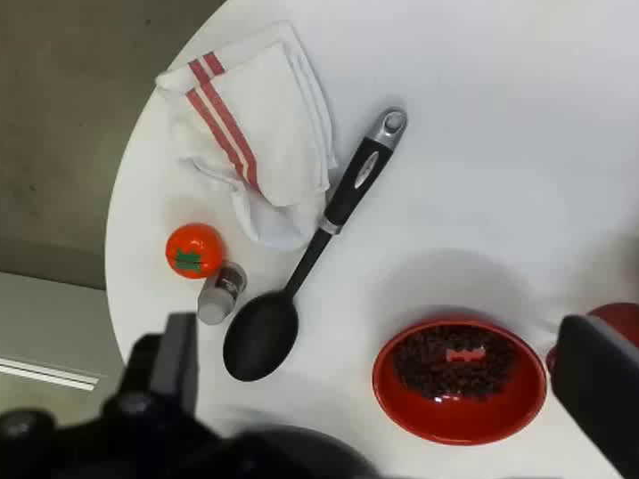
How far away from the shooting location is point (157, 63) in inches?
55.78

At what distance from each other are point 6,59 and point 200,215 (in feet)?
3.453

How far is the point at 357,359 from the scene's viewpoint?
0.746 meters

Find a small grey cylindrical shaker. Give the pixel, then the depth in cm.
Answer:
(221, 294), 65.8 cm

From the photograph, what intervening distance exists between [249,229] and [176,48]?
0.940 metres

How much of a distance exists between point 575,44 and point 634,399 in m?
0.480

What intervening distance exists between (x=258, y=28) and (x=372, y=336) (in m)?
0.347

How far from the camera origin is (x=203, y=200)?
0.673 meters

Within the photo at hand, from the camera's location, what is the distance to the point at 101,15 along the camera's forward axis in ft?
4.523

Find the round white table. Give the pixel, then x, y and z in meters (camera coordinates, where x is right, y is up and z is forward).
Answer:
(501, 164), at (0.161, 0.067, 0.610)

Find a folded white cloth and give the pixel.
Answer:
(268,128)

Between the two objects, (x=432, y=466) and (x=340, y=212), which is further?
(x=432, y=466)

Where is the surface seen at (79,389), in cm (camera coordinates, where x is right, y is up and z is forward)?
(-56.2, -35.2, 147.4)

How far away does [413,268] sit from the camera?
675 mm

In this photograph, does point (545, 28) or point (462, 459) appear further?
point (462, 459)

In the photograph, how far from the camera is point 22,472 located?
0.299 ft

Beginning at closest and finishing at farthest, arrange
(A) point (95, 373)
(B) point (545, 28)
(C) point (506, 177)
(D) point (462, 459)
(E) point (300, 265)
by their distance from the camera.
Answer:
(B) point (545, 28) → (C) point (506, 177) → (E) point (300, 265) → (D) point (462, 459) → (A) point (95, 373)

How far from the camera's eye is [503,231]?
0.641 meters

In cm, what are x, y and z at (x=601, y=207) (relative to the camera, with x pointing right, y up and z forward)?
(24.9, 2.8, 61.7)

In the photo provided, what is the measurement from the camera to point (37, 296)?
1.724 m
